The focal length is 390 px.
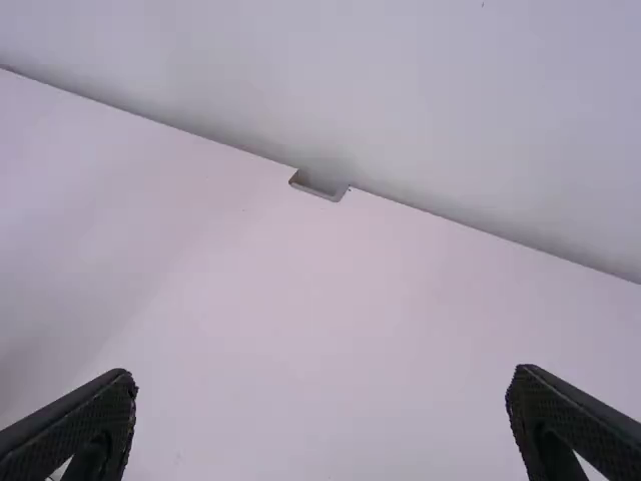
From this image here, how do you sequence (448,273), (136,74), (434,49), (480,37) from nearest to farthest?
(480,37)
(434,49)
(448,273)
(136,74)

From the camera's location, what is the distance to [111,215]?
0.412 metres

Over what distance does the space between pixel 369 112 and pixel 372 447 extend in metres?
0.303

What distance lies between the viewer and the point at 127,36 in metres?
0.479

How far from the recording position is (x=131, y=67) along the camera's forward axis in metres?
0.512

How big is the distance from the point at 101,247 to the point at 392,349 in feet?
0.965

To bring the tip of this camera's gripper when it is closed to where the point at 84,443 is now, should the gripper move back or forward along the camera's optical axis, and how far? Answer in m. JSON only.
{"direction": "back", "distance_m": 0.019}

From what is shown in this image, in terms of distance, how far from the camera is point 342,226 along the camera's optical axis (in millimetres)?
411

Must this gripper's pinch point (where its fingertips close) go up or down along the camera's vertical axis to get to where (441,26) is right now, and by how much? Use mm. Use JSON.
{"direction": "up", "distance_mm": 210}

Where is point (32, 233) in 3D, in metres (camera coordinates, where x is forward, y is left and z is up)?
(0.393, 0.293, 0.011)

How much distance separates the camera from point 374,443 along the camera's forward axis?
0.277m

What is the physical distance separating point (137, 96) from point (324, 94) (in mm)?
298

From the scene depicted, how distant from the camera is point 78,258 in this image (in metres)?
0.375

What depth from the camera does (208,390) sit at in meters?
0.298

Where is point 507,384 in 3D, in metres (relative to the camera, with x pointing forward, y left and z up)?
(0.307, -0.146, -0.109)

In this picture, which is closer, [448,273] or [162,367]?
[162,367]

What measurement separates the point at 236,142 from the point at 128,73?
0.176 m

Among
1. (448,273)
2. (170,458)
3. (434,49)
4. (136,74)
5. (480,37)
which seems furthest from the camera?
(136,74)

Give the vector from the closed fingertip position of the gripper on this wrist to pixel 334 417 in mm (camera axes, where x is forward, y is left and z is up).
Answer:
(193, -8, -92)

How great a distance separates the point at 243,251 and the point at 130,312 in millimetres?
114

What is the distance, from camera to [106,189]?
1.437 ft

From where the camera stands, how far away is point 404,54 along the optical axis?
0.341m

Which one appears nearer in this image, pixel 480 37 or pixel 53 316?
pixel 480 37

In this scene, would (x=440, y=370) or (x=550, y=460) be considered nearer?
(x=550, y=460)

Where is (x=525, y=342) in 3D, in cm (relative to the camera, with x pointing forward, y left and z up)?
(33.0, -17.2, -8.2)

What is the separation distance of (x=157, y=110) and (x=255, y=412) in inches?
17.45

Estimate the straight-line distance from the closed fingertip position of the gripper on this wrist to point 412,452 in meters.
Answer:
0.220
